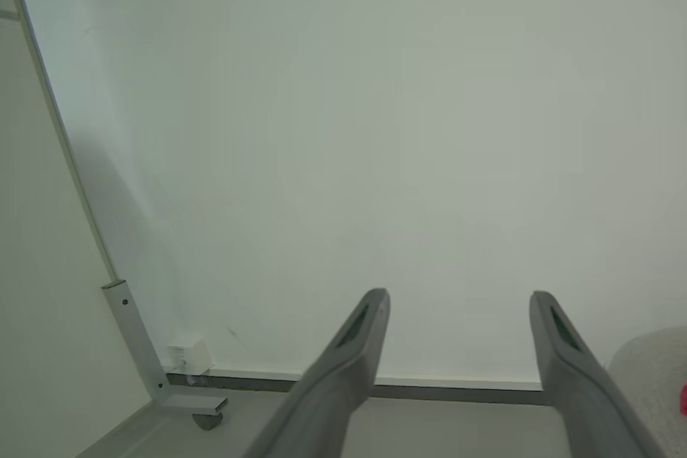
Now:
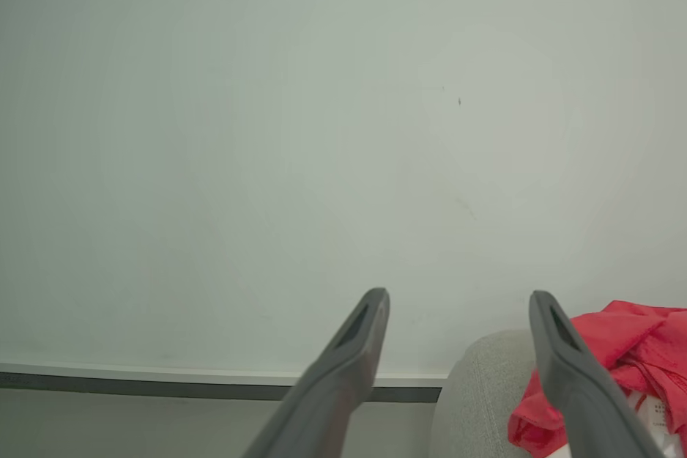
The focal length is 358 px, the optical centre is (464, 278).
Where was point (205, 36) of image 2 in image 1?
[389, 122]
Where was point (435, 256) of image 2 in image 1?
[578, 268]
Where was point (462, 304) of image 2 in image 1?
[607, 310]
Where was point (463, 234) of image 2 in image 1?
[603, 245]
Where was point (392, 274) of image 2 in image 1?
[540, 287]
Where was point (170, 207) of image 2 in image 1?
[370, 251]
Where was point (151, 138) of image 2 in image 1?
[357, 202]
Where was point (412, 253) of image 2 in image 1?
[557, 267]
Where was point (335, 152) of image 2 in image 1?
[487, 191]
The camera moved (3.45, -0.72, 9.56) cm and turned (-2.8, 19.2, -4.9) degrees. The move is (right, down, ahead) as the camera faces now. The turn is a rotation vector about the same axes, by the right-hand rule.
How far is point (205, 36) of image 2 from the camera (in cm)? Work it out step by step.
Match in image 1: (389, 122)
Lens distortion: too large to triangulate
Depth: about 47.0 cm
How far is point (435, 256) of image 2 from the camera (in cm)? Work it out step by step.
Match in image 1: (578, 268)
Lens distortion: small
Corrected for the turn = (578, 268) rotated by (2.8, -19.2, 4.9) degrees = (456, 256)
Shift in x = 456 - 435 = 21 px
Pixels from centre = 456 - 464 = -8 px
Depth = (focal length * move right - pixels from centre * move ahead) / shift = (358 * 3.45 - (-8) * 9.56) / 21 = (1235.1 - (-76.48)) / 21 = 1311.58 / 21 = 62.5 cm
